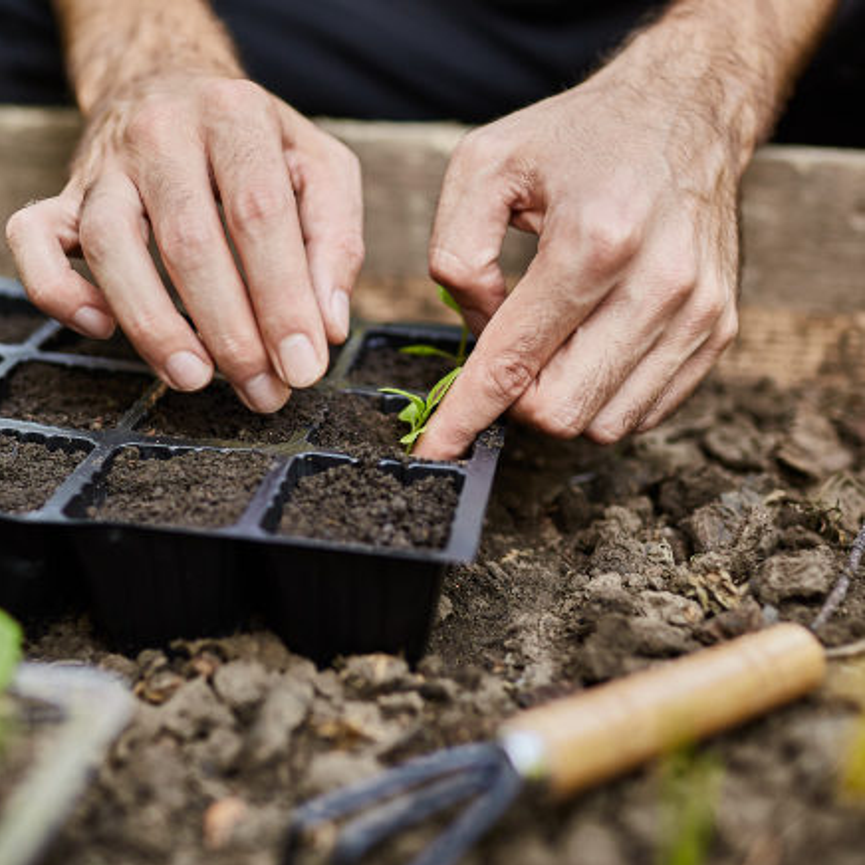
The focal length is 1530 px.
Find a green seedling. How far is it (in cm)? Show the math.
Position in the image: (421, 407)
Edge pixels: (401, 441), (459, 366)
Span in the image = √((459 − 401)² + (441 − 366)²) = 95 px
Actual span ≈ 2.6 cm
Depth = focal length × actual span ÷ span in the image = 1530 × 2.6 ÷ 95 = 41.9 cm
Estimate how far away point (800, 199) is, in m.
0.55
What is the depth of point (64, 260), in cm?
40.2
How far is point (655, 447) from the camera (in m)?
0.49
